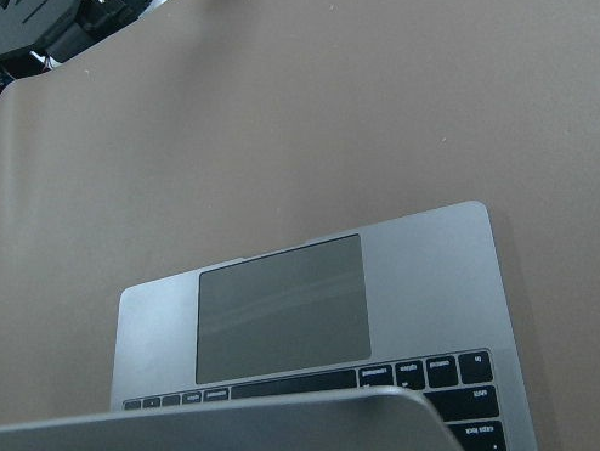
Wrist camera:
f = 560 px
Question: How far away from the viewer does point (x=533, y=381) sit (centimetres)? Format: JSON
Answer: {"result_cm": 30.9}

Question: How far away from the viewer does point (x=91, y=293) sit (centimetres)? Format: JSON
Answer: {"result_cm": 50.7}

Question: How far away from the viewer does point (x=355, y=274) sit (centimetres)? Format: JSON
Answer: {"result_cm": 37.6}

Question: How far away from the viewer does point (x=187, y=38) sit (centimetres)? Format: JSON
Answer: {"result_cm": 56.8}

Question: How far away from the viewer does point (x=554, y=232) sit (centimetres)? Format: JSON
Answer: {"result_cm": 33.1}

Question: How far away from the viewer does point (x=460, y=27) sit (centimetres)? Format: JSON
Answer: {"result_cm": 41.2}

